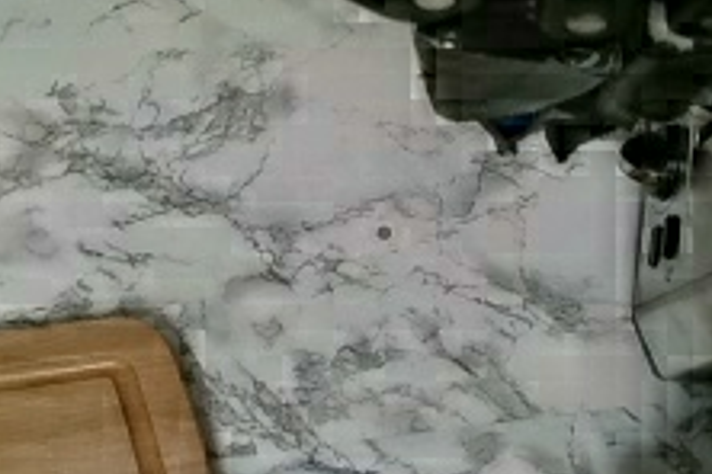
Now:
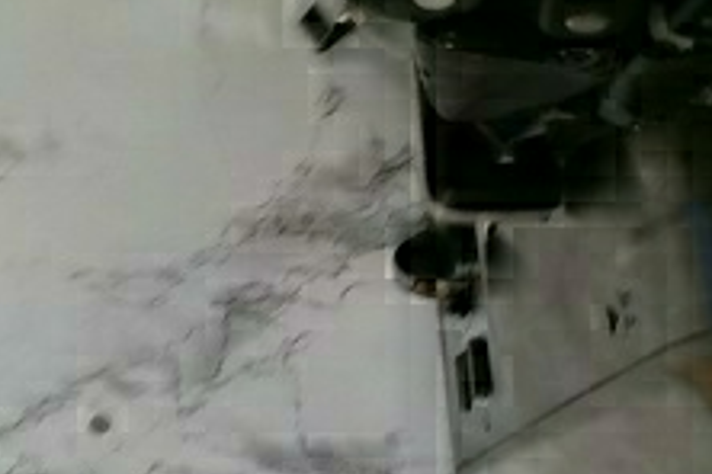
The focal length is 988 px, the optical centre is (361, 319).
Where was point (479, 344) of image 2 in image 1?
[673, 220]
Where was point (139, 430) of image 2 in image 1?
[410, 241]
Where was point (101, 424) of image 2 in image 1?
[384, 232]
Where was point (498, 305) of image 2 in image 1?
[694, 195]
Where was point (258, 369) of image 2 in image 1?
[497, 214]
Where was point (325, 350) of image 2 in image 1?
[550, 208]
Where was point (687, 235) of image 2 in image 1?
out of view
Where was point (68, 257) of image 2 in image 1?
[378, 109]
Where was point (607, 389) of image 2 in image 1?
out of view
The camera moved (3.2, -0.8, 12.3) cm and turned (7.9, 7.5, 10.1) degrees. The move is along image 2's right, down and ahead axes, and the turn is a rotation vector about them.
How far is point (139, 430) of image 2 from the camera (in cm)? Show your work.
Match in image 1: (410, 241)
Lens distortion: small
With the camera's turn undone = (410, 241) rotated by (-7.9, -7.5, -10.1) degrees = (278, 381)
Parallax in x = 278 - 139 = 139 px
Pixels from centre = 278 - 361 = -83 px
Depth = (focal length * move right - pixels from centre * move ahead) / parallax = (988 * 3.2 - (-83) * 12.3) / 139 = (3161.6 - (-1020.9)) / 139 = 4182.5 / 139 = 30.1 cm
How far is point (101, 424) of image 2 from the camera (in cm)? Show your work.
Match in image 1: (384, 232)
Lens distortion: small
With the camera's turn undone = (384, 232) rotated by (-7.9, -7.5, -10.1) degrees = (251, 377)
Parallax in x = 251 - 101 = 150 px
Pixels from centre = 251 - 361 = -110 px
Depth = (focal length * move right - pixels from centre * move ahead) / parallax = (988 * 3.2 - (-110) * 12.3) / 150 = (3161.6 - (-1353)) / 150 = 4514.6 / 150 = 30.1 cm
